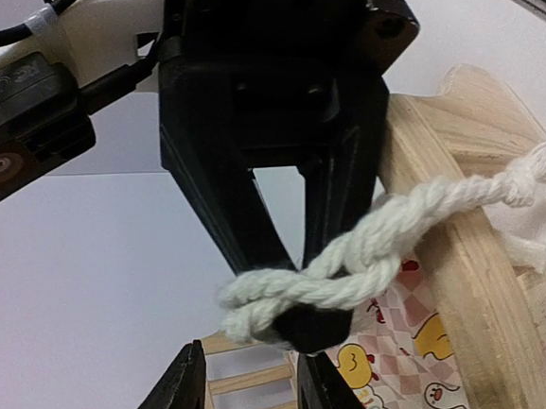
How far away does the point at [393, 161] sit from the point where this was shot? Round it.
0.10 metres
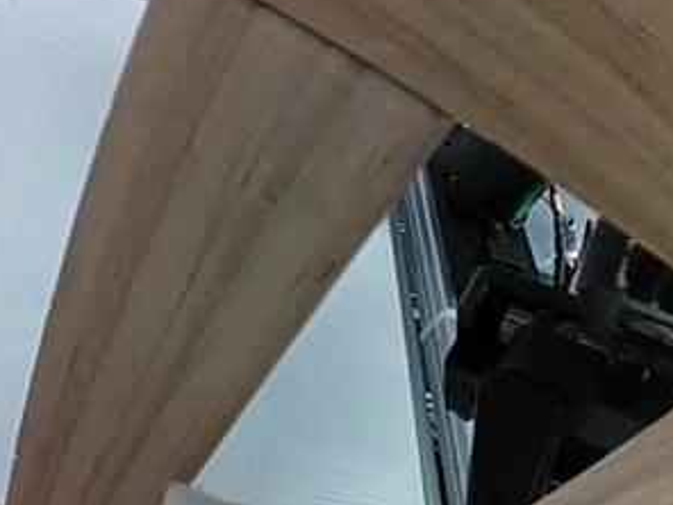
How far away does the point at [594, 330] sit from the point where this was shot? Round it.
0.18 metres
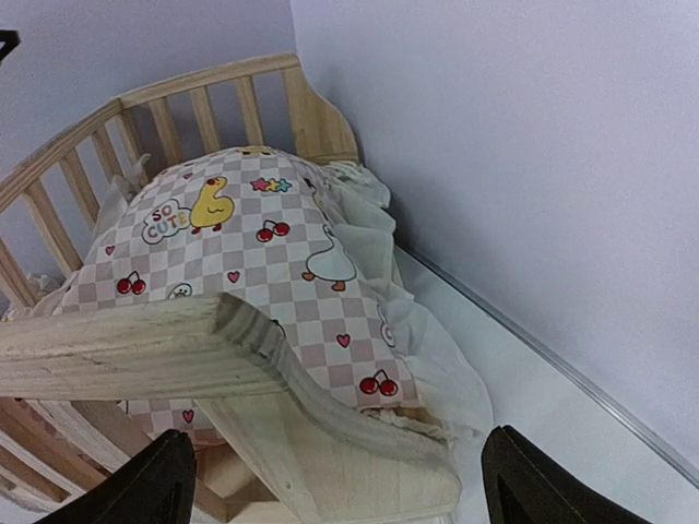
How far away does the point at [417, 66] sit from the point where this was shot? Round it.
0.41 metres
